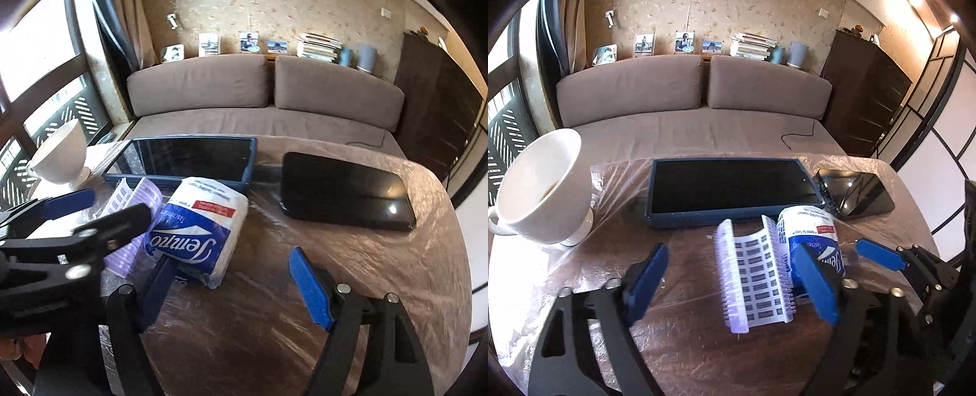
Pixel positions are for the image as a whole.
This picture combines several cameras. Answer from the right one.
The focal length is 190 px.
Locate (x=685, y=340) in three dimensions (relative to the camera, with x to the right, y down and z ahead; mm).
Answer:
(-28, 89, 91)

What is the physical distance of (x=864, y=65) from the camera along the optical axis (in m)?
0.792

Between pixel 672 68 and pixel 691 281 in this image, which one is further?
pixel 672 68

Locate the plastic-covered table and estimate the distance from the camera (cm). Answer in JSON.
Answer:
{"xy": [702, 350], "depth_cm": 8.8}

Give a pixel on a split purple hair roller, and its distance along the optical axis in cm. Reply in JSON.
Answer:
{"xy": [753, 277], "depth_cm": 11.2}

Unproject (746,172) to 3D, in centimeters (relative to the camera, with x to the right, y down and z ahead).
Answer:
(1.5, -2.4, 16.5)

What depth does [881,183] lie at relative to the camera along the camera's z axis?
223mm

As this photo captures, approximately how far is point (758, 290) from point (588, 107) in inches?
47.54

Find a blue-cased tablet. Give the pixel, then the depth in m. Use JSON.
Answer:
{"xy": [732, 189], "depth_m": 0.151}

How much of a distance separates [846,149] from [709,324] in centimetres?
173.1

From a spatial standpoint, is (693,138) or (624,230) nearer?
(624,230)

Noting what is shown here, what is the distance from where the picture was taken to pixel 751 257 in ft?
0.399

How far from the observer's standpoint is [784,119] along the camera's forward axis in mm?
1137

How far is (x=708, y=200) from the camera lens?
0.140m

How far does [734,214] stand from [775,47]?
4.394ft

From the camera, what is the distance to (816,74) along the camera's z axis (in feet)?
4.018

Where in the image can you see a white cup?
[540,189]

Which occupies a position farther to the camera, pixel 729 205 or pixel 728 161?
pixel 728 161

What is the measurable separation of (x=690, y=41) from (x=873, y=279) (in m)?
1.339

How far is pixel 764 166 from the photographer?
0.175 metres

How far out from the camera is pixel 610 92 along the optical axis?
753 millimetres
